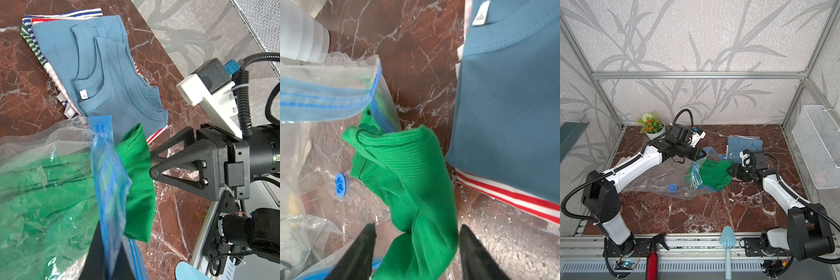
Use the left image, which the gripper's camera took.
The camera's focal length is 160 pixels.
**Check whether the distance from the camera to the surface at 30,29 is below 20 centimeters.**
No.

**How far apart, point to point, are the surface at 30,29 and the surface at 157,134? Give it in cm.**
33.3 centimeters.

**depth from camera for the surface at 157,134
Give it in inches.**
15.5 inches.

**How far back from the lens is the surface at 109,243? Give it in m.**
0.073 meters.

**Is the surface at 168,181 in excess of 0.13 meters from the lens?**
Yes.

